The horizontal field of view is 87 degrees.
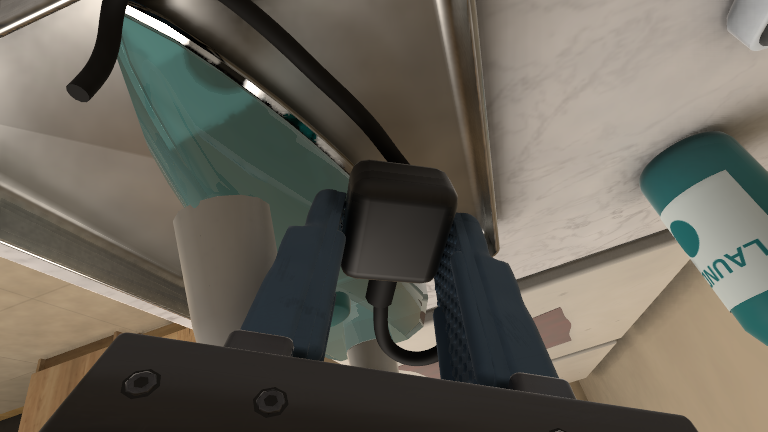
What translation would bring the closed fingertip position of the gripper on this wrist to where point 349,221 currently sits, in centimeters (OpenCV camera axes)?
(-1.4, -0.5, -2.1)

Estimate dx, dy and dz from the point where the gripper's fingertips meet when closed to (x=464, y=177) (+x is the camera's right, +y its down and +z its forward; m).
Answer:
(0.055, -0.035, 0.141)

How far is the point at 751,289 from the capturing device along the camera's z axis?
0.276 metres

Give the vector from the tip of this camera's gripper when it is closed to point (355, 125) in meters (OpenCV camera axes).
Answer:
(-0.019, -0.058, 0.076)

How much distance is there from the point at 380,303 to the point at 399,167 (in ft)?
0.174

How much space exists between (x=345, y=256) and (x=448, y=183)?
4.3 cm

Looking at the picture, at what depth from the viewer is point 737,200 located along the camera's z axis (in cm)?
29.0

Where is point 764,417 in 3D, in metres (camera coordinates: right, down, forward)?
(0.585, 0.310, 0.627)

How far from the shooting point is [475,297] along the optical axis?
0.105 meters

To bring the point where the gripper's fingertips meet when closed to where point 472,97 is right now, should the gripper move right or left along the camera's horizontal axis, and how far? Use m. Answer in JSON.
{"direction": "right", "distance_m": 0.043}

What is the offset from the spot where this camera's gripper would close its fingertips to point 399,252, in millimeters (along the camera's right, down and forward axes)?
(2, 6, -16)

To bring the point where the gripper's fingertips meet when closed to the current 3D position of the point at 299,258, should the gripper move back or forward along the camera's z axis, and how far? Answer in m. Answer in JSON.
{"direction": "back", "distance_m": 0.049}

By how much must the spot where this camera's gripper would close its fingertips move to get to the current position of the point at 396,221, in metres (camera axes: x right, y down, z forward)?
(0.001, -0.005, -0.022)

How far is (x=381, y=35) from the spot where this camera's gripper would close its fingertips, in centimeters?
9.6

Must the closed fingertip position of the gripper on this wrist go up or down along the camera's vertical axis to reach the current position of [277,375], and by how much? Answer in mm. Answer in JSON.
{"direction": "down", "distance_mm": 17}

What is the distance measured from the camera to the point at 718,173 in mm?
302

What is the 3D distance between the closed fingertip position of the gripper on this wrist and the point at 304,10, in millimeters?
101

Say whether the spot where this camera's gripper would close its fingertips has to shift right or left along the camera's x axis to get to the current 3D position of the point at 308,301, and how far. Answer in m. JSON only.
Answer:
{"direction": "left", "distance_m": 0.020}

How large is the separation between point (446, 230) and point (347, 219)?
1.30 inches

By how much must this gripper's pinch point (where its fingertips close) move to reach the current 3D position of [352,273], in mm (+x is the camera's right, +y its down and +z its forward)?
(-14, 13, -12)
